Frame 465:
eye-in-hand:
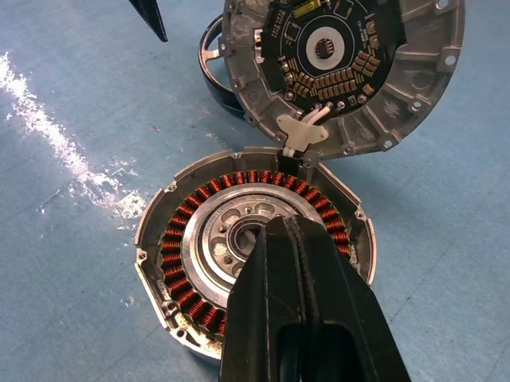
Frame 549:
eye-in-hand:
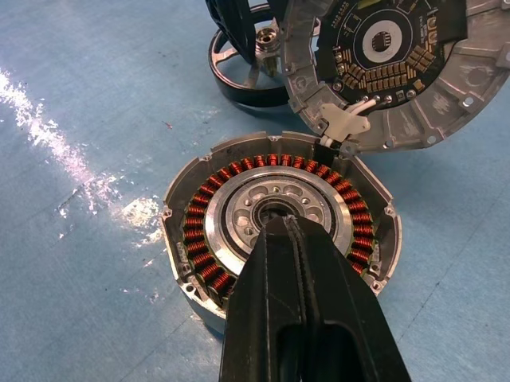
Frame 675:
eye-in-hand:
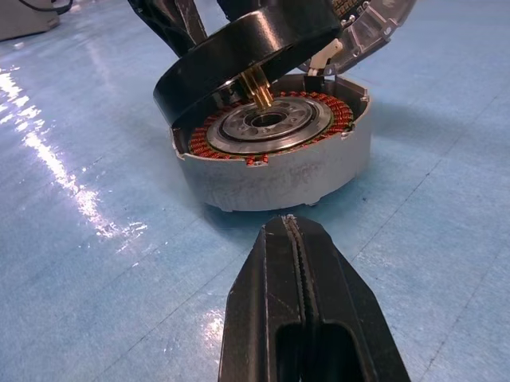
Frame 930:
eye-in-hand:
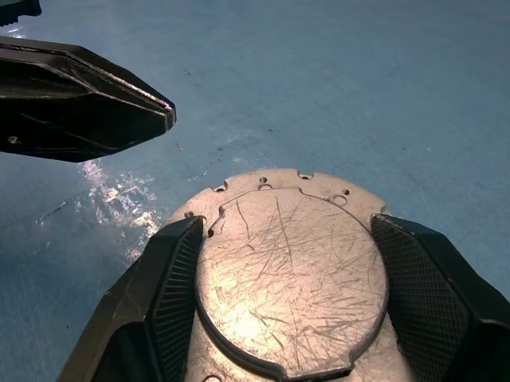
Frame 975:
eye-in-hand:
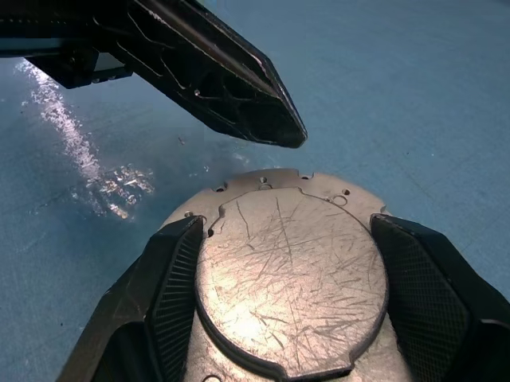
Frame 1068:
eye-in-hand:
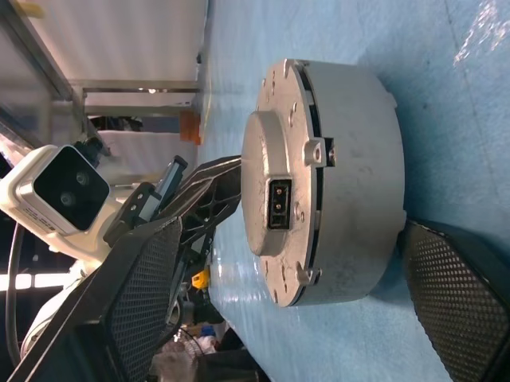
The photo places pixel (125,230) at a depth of 7.3 inches.
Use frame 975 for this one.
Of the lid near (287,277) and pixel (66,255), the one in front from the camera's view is the lid near (287,277).
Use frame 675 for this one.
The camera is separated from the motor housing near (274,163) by 4.9 inches.
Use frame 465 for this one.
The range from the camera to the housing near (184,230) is 5.5 inches.
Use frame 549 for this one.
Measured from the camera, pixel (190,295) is 4.4 inches away.
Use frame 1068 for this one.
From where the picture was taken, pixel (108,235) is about 7.6 inches away.
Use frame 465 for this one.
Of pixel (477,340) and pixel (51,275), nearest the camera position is pixel (477,340).
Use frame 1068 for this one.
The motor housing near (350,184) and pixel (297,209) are 0.7 inches apart.
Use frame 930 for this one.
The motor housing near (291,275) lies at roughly 3.4 inches from the camera.
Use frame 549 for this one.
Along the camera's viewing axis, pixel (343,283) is 2.6 inches out.
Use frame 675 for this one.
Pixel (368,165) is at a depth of 6.4 inches.
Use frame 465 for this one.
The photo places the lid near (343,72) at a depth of 5.2 inches.
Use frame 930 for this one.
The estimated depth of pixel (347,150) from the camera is 7.4 inches.
